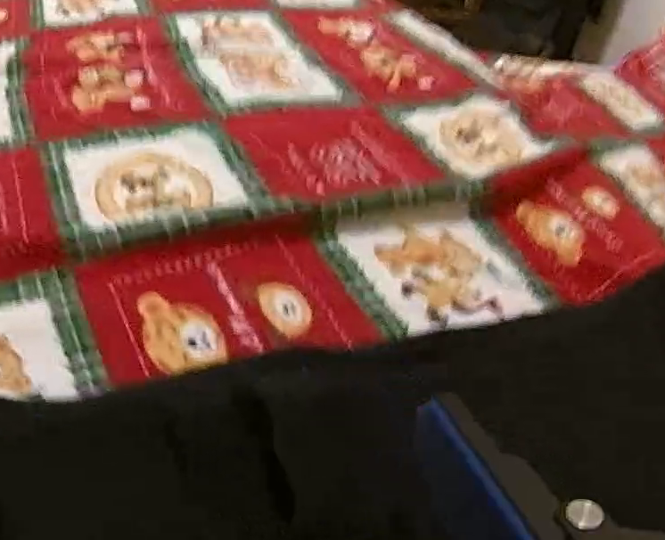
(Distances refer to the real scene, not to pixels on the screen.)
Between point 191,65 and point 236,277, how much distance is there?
17.5 cm

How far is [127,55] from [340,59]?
0.15 m

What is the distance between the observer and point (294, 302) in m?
0.21

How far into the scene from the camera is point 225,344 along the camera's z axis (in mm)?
192

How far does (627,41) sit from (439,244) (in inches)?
69.94

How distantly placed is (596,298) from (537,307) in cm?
3.8

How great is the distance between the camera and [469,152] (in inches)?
12.18

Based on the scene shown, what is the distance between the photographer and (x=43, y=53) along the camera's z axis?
30.0 cm

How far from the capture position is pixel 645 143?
362 mm

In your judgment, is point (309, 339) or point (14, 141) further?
point (14, 141)

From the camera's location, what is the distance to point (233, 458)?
0.479 ft

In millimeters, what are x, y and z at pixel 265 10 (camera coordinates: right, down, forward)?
(-46, -209, 405)

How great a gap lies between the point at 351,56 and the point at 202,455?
0.31 meters

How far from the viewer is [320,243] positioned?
0.23 metres

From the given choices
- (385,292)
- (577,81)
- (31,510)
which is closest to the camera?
(31,510)

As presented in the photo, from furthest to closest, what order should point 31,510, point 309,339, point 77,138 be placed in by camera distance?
point 77,138
point 309,339
point 31,510

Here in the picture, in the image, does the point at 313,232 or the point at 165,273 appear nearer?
the point at 165,273

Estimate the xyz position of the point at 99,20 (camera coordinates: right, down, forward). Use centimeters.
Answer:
(-16.6, -18.9, 35.0)

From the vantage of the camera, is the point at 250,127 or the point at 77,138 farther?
the point at 250,127

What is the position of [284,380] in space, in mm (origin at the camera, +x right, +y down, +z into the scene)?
(-14, 34, 165)

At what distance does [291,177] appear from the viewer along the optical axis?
0.26 meters

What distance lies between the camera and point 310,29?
393 millimetres

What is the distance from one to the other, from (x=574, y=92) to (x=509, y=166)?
0.17m
